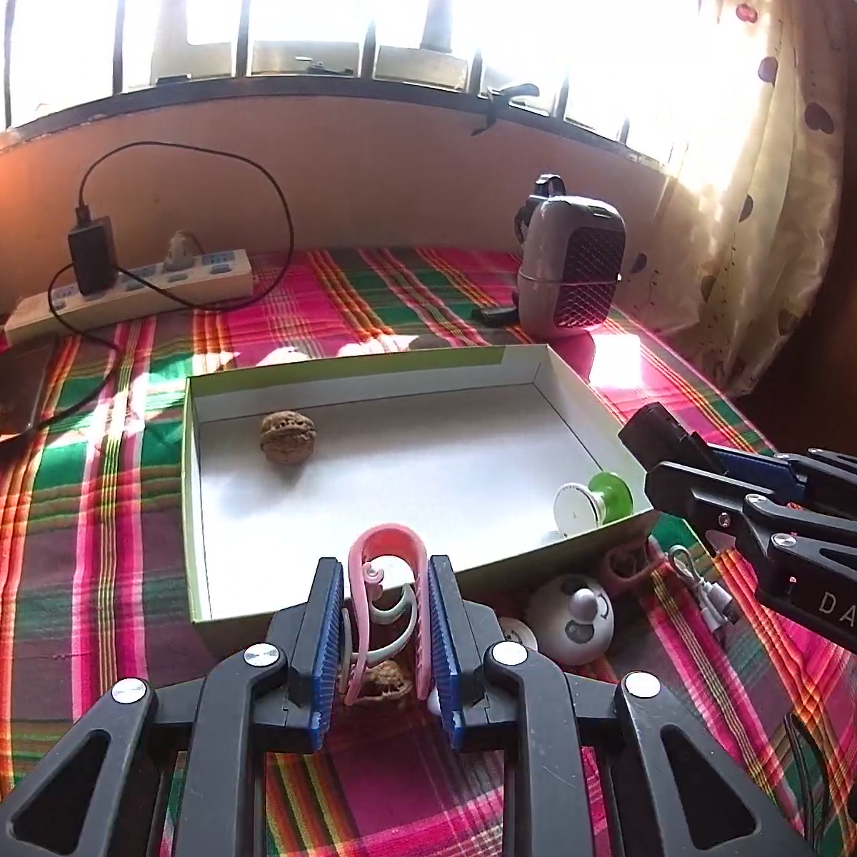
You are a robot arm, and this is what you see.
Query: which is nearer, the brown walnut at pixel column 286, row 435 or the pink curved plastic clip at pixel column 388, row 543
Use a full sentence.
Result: In this photo, of the brown walnut at pixel column 286, row 435 and the pink curved plastic clip at pixel column 388, row 543, the one closer to the camera is the pink curved plastic clip.
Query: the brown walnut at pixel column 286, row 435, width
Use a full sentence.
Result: Width-wise, the brown walnut at pixel column 286, row 435 comes in at 1.1 in.
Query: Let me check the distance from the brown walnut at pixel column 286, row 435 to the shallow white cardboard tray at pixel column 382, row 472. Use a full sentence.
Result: In the real scene, the brown walnut at pixel column 286, row 435 and the shallow white cardboard tray at pixel column 382, row 472 are separated by 2.2 in, point to point.
